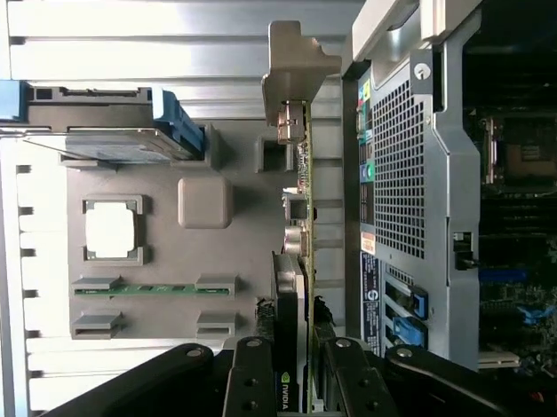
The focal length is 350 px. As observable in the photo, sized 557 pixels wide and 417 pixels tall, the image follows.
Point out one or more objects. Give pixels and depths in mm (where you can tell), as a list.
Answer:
- slatted worktop [171, 40]: 332 mm
- gpu [302, 217]
- grey holder [162, 254]: 331 mm
- green memory stick [153, 288]: 317 mm
- open case [401, 154]: 238 mm
- cpu [110, 232]: 311 mm

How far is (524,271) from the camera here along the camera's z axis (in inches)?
13.25

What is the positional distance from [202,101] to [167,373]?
291mm

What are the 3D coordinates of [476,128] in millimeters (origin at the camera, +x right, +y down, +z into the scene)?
(187, -76, 330)

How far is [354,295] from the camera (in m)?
0.332

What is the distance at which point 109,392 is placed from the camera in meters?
0.079

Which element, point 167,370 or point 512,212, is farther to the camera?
point 512,212

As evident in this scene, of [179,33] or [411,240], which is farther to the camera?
[179,33]

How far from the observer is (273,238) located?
339mm

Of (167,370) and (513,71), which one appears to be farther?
(513,71)

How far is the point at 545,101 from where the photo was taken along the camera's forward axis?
0.331 metres

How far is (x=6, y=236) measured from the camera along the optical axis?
1.083ft

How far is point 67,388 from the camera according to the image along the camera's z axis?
33.8 centimetres

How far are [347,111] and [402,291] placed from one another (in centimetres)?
16.9

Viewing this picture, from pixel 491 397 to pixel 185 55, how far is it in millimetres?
346

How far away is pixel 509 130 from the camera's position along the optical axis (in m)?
0.331

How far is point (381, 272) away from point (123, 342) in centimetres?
25.9

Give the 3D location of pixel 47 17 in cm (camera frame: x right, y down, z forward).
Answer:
(-21.9, -18.2, 32.8)
